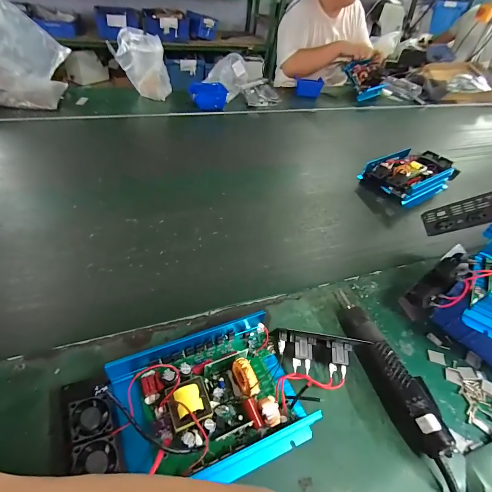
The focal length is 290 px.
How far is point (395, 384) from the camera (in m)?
0.40
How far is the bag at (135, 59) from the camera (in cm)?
103.2
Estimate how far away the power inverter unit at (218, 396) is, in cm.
36.3
